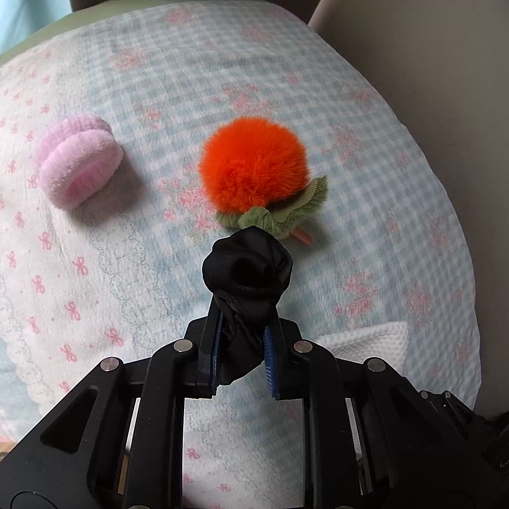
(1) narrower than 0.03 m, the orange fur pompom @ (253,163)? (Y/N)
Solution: N.
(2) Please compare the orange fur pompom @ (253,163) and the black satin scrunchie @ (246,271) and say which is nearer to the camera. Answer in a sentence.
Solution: Looking at the orange fur pompom @ (253,163) and the black satin scrunchie @ (246,271), the camera sits closer to the black satin scrunchie.
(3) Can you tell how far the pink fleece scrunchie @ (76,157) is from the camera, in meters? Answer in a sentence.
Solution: In camera coordinates, the pink fleece scrunchie @ (76,157) has a depth of 0.124 m.
